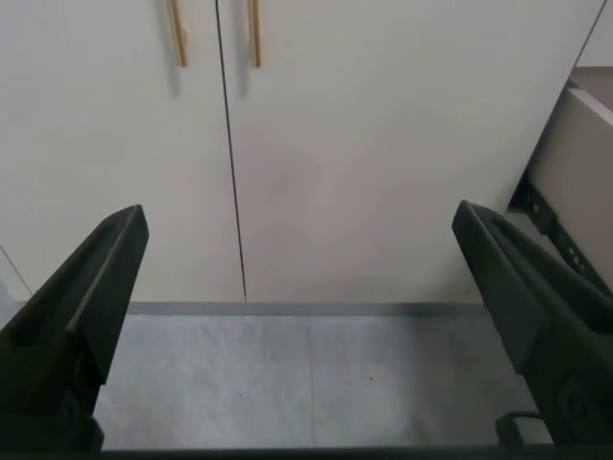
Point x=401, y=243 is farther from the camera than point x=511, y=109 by 15.2 cm.
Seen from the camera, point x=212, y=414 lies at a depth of 72.7 cm.
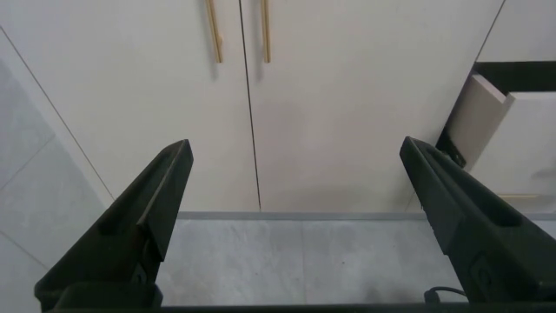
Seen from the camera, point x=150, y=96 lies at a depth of 56.1 cm.
